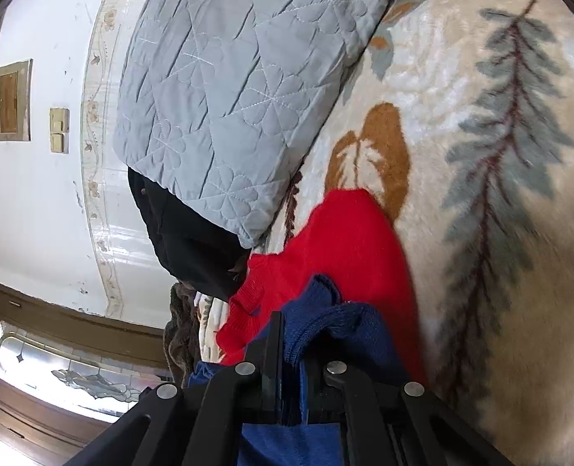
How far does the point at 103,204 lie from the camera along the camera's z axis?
0.76m

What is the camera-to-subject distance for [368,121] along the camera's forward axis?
18.7 cm

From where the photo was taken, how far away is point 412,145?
13.7 cm

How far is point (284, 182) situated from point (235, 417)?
0.939 ft

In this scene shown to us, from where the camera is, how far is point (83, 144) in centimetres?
59.8

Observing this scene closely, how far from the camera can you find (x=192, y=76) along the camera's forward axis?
10.56 inches

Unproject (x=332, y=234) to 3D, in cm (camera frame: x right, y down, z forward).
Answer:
(2.8, 0.1, 15.8)

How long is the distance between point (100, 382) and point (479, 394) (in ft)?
4.84

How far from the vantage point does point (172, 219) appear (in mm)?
413

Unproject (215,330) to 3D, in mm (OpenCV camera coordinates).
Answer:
(-184, 245, 594)

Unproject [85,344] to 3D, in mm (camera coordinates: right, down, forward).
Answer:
(-1090, 578, 942)

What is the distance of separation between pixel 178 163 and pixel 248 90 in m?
0.15

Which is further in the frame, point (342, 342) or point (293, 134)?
point (293, 134)

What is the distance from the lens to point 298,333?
0.09 metres

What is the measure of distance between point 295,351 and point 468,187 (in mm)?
106

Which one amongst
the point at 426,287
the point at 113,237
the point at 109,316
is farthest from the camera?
the point at 109,316

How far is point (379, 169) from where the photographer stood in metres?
0.17

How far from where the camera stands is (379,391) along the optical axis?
0.07 m

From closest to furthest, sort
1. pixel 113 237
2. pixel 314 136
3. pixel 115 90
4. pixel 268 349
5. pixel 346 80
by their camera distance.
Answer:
pixel 268 349 < pixel 346 80 < pixel 314 136 < pixel 115 90 < pixel 113 237

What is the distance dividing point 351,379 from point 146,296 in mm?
1358

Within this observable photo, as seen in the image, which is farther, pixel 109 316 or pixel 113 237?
pixel 109 316

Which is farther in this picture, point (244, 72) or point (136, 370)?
point (136, 370)

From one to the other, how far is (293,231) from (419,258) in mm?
181
